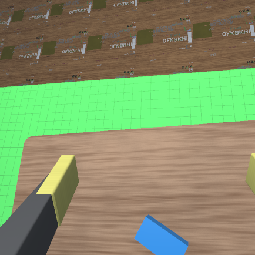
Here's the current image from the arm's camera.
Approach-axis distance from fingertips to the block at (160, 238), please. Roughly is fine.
Still 0.04 meters.
